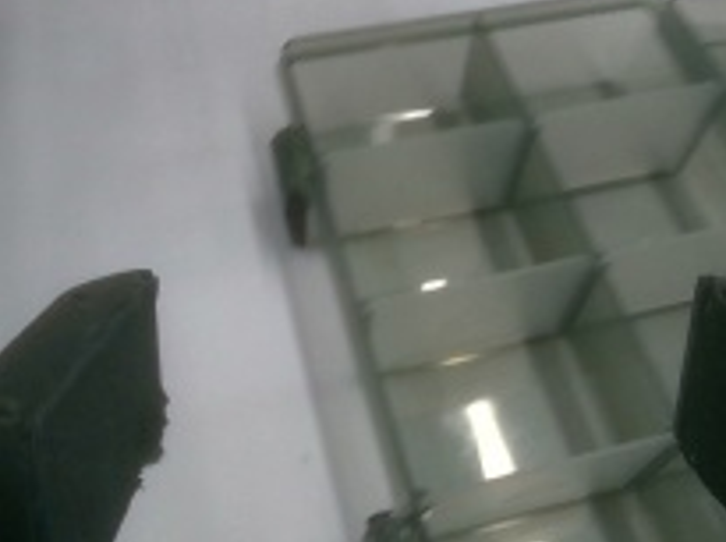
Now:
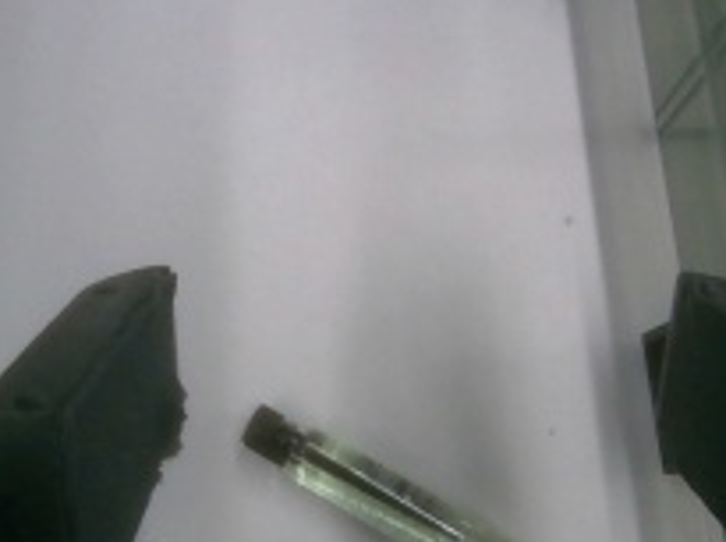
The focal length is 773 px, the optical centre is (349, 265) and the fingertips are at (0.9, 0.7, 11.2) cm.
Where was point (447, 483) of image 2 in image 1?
out of view
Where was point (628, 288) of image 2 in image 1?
[353, 506]
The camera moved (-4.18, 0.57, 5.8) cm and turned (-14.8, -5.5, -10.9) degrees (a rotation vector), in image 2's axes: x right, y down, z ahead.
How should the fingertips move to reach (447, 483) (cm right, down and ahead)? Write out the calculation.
In image 1: out of view, so can't triangulate
Estimated depth: about 14.5 cm
Right of the camera = (x - centre x) * depth / focal length = (447 - 349) * 14.5 / 773 = 1.8 cm
Down from the camera = (y - centre y) * depth / focal length = (483 - 265) * 14.5 / 773 = 4.1 cm
From the fingertips = (right, down, depth) - fingertips = (1.8, 4.1, 14.5) - (0.9, 0.7, 11.2) = (0.9, 3.4, 3.3) cm
Would the fingertips close on that exact spot? no
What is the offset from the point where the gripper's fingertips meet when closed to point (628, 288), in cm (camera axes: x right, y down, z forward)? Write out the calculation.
In image 1: (353, 506)
Lens distortion: small
Corrected for the turn = (353, 506) rotated by (14.8, 5.5, 10.9) degrees = (400, 304)
Shift in x = 400 - 628 = -228 px
Pixels from centre = 400 - 349 = 51 px
Depth = (focal length * move right - pixels from centre * move ahead) / shift = (773 * (-4.18) - 51 * 5.8) / (-228) = (-3231.14 - 295.8) / (-228) = -3526.94 / (-228) = 15.5 cm
Right of the camera = (x - centre x) * depth / focal length = (628 - 349) * 15.5 / 773 = 5.6 cm
Down from the camera = (y - centre y) * depth / focal length = (288 - 265) * 15.5 / 773 = 0.5 cm
From the fingertips = (right, down, depth) - fingertips = (5.6, 0.5, 15.5) - (0.9, 0.7, 11.2) = (4.7, -0.2, 4.3) cm
Would the fingertips close on that exact spot? no
